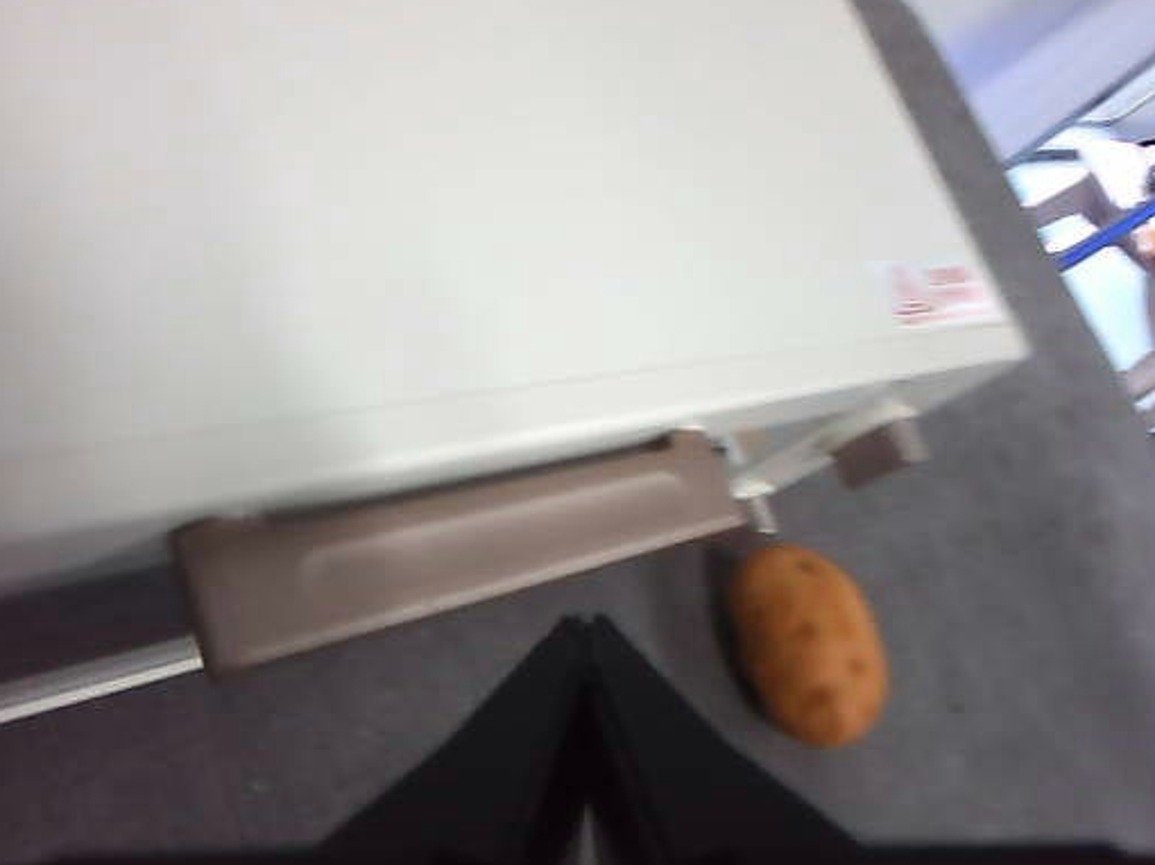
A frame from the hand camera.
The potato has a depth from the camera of 18 inches.
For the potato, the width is 3 inches.
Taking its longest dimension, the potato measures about 4 inches.
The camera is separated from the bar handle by 8 inches.
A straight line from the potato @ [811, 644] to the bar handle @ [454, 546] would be 11 inches long.
